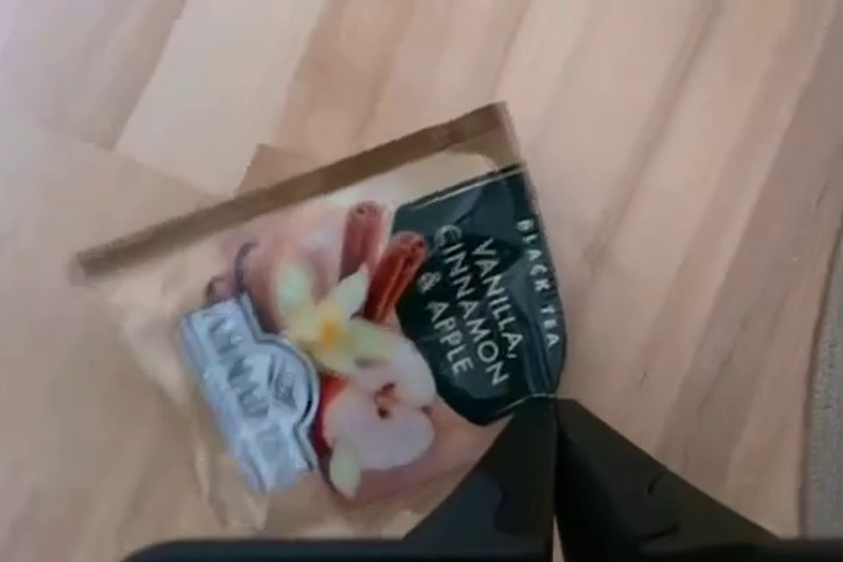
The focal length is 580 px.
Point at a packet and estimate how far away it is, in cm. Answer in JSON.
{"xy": [339, 310], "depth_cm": 9.7}
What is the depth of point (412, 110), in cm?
10.7
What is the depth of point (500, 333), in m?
0.101
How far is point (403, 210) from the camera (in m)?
0.098
